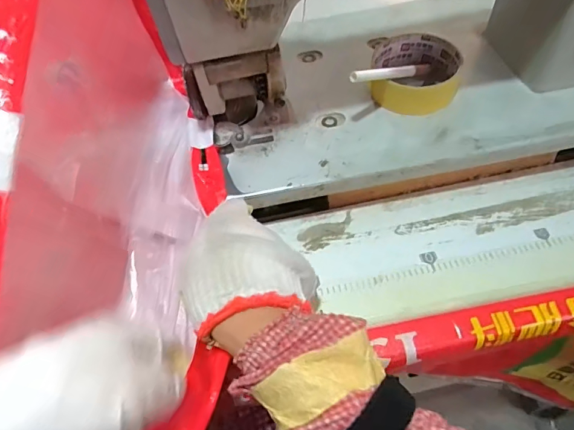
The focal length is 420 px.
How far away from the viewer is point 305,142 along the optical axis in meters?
0.371

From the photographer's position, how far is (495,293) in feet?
1.076

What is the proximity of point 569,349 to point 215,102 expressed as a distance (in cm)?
56.4

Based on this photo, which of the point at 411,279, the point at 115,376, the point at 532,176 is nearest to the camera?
the point at 115,376

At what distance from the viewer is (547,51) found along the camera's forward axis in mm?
368

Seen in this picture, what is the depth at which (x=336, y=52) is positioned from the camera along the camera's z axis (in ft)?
1.462

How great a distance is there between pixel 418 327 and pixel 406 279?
0.136ft

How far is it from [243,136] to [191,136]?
0.154ft

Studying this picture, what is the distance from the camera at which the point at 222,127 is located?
1.264 feet

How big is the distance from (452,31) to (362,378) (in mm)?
387

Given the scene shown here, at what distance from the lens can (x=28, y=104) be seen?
0.339m

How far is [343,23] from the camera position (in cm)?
47.9

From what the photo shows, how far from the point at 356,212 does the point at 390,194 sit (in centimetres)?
3.9

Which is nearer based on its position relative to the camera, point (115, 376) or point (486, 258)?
point (115, 376)

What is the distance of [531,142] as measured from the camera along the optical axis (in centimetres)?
34.7

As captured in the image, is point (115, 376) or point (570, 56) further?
point (570, 56)

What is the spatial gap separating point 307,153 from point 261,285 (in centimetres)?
15.1

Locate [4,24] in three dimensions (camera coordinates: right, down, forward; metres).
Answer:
(-0.140, -0.095, 0.208)

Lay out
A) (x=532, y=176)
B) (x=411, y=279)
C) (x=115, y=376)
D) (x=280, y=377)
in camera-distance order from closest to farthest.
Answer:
(x=115, y=376)
(x=280, y=377)
(x=411, y=279)
(x=532, y=176)

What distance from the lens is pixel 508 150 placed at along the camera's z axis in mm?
347

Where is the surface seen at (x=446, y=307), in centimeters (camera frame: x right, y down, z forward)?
(12.4, 7.2, 32.6)

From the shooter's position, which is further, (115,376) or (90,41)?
(90,41)

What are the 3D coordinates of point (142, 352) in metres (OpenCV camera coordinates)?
(-0.068, 0.065, 0.197)
